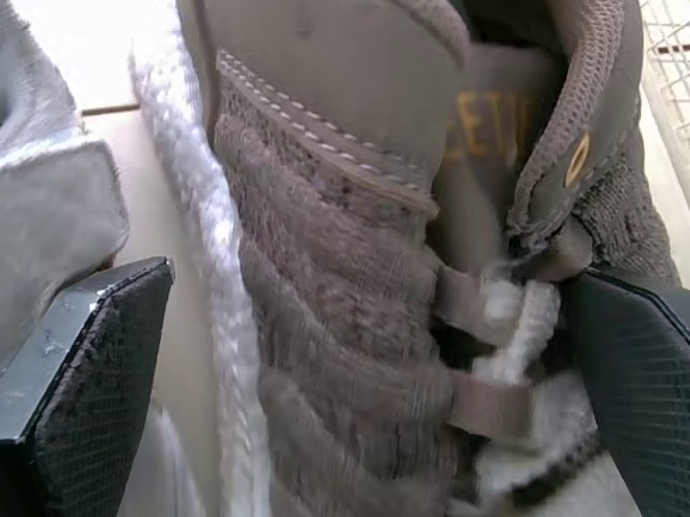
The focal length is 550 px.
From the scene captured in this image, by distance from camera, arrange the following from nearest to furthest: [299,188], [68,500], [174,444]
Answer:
[68,500], [299,188], [174,444]

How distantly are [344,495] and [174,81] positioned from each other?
0.092 m

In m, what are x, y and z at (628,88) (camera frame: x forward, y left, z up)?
(0.090, -0.046, 0.028)

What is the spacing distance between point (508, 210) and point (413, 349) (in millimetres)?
27

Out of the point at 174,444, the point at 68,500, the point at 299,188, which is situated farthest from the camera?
the point at 174,444

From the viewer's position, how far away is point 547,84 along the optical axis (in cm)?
9.4

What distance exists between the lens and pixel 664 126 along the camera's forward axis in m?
0.205

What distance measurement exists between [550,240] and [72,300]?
2.93 inches

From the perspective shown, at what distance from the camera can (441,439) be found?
0.287ft

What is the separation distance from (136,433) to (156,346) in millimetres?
14

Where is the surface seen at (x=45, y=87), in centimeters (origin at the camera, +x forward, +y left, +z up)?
(8.8, 5.0, 2.9)

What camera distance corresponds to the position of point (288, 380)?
96 millimetres

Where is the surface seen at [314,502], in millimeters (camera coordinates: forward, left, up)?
(96, 5, -42)

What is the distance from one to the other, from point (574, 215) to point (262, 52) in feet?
0.195

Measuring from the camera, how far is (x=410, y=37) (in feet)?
0.234

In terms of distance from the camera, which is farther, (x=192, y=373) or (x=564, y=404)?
(x=192, y=373)

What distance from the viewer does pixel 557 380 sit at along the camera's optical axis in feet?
0.314

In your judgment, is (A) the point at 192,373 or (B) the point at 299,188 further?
(A) the point at 192,373

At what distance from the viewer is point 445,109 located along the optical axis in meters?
0.078

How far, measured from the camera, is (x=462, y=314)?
8.6 centimetres

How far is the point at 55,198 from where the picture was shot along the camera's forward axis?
8.1 cm

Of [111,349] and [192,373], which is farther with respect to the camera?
[192,373]

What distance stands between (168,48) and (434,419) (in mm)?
97
